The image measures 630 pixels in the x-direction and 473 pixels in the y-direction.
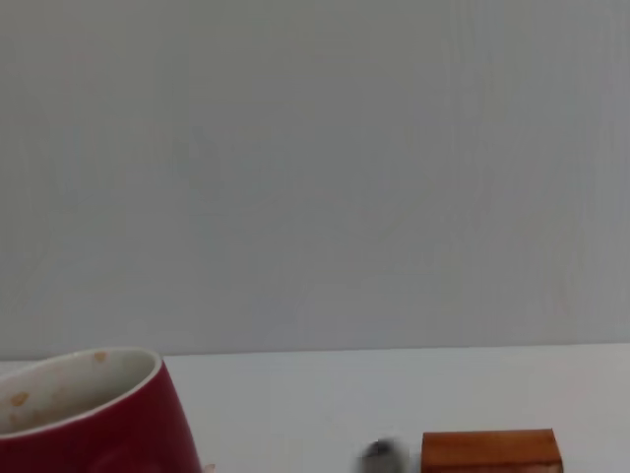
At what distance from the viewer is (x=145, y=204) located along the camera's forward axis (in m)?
0.47

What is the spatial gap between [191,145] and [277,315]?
0.15m

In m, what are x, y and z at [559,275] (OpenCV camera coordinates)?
(0.164, 0.026, 0.413)

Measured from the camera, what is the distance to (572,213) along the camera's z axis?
0.40 metres

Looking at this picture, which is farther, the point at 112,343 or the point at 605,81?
the point at 112,343

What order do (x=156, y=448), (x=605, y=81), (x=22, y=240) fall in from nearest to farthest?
(x=156, y=448) < (x=605, y=81) < (x=22, y=240)

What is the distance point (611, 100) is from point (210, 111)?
0.880 ft

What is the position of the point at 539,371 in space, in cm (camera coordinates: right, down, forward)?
(14.1, 8.6, 38.7)

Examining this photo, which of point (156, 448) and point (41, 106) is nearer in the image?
point (156, 448)

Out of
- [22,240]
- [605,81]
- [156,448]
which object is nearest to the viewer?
[156,448]

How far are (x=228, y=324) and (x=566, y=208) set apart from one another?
0.876 ft

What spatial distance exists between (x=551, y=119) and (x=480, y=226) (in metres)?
0.08

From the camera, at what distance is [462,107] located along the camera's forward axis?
39.6cm

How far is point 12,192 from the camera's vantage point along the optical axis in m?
0.49

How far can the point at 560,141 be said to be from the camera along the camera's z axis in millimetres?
390

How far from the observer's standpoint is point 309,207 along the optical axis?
43.8cm

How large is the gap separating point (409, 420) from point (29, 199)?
1.142ft

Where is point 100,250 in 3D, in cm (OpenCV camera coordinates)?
(-18.0, 1.0, 48.8)

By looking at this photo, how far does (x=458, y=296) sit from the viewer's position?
1.416ft

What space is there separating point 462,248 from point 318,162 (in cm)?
11.9

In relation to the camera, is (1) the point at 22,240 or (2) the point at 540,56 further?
(1) the point at 22,240

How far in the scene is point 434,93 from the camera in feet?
1.30

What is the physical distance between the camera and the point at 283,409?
379 millimetres
